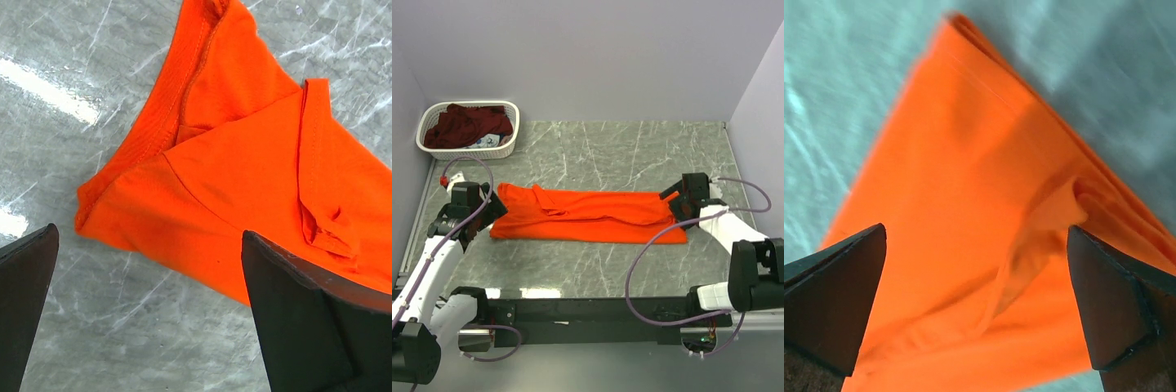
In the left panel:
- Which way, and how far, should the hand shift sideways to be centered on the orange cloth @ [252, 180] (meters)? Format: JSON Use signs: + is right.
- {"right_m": 0.078}
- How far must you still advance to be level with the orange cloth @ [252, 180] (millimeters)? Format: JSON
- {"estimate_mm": 95}
